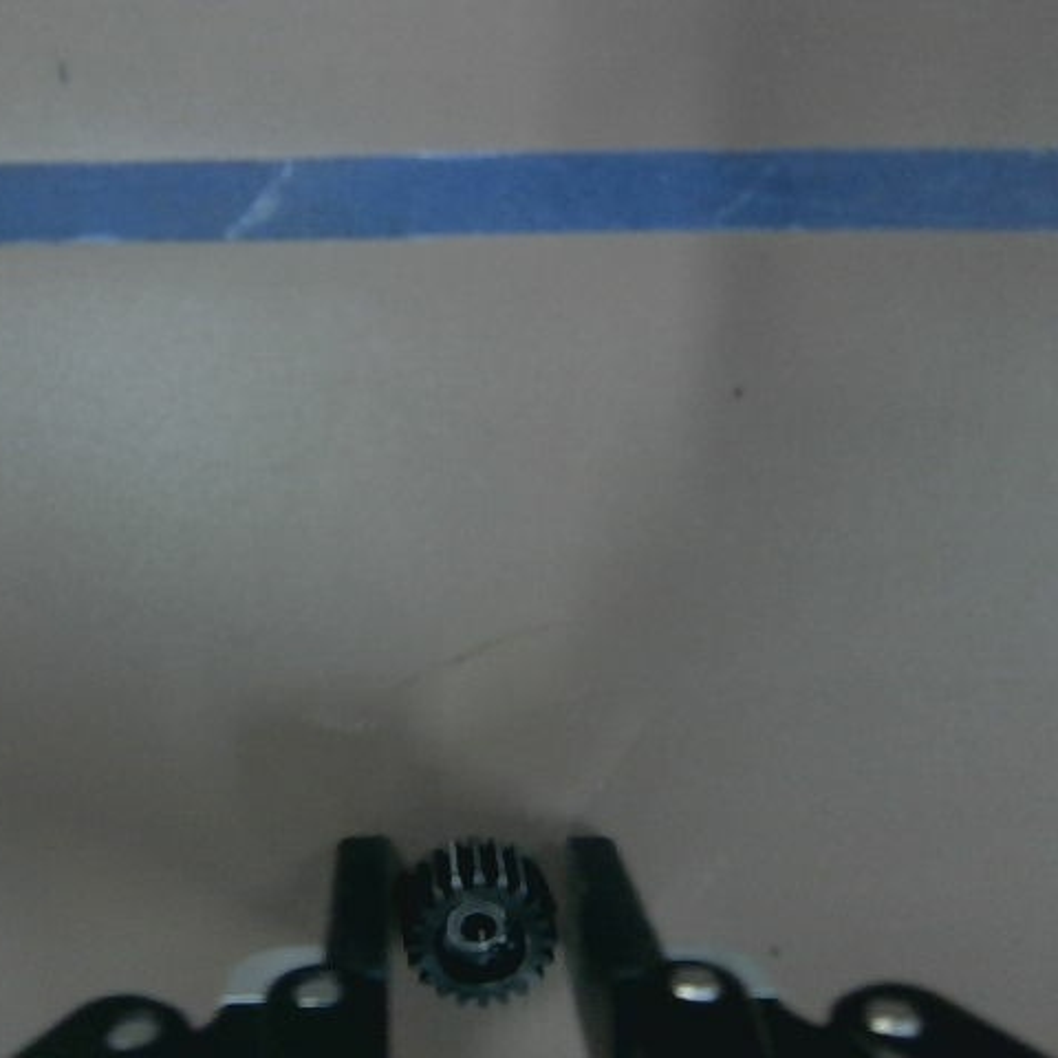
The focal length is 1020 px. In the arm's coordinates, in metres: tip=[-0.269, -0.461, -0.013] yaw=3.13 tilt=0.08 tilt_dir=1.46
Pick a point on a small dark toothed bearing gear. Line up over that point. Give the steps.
Small dark toothed bearing gear: pixel (474, 902)
Spot straight below the gripper: (475, 899)
Error right in the picture: about -0.001 m
Error up in the picture: about 0.007 m
Picture right, in the arm's axes = (cos(yaw), sin(yaw)) = (cos(3.13), sin(3.13)) = (-1.000, 0.012)
Picture up, in the arm's axes = (-sin(yaw), cos(yaw)) = (-0.012, -1.000)
Move = error right * picture right + error up * picture up = -0.001 * (-1.000, 0.012) + 0.007 * (-0.012, -1.000) = (0.001, -0.007) m
Goal = tip + move = (-0.269, -0.461) + (0.001, -0.007) = (-0.268, -0.468) m
Length of the move = sqrt(0.001^2 + (-0.007)^2) = 0.007 m
Lined up before the move (within 0.02 m)? 0.007 < 0.02, so yes
